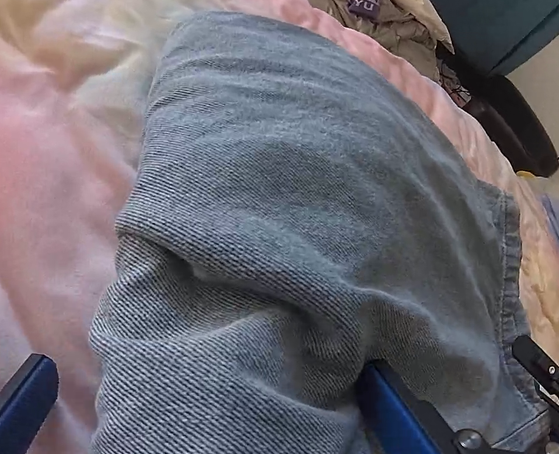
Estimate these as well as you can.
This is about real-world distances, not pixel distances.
From pixel (343, 330) to pixel (11, 372) it is 105mm.
The estimated distance from pixel (336, 338) to pixel (16, 315) is 106mm.
Pixel (14, 139) sits 120mm from the camera.
Seen from the camera, pixel (278, 293) lies at a depth of 80mm.
Between pixel (336, 338) and pixel (74, 102), the greater distance from the camera belongs to pixel (74, 102).
The depth at pixel (11, 372) is 85mm.
The estimated distance from pixel (14, 139) to pixel (278, 293) is 130mm.
